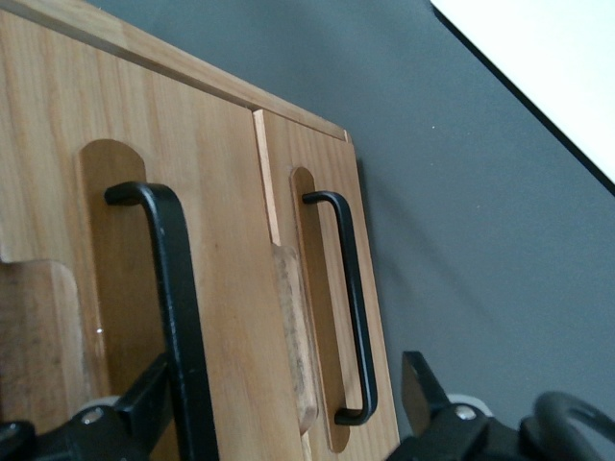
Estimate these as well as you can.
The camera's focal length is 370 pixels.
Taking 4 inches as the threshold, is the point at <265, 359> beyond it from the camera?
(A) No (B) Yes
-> B
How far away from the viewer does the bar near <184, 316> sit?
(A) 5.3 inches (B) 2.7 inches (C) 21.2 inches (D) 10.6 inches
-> A
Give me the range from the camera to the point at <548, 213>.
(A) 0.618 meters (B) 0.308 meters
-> B
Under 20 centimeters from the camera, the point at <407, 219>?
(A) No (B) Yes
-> A
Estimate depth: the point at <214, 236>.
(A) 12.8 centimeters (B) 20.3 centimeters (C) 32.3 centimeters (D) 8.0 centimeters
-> B
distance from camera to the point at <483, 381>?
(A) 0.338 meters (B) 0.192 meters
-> A
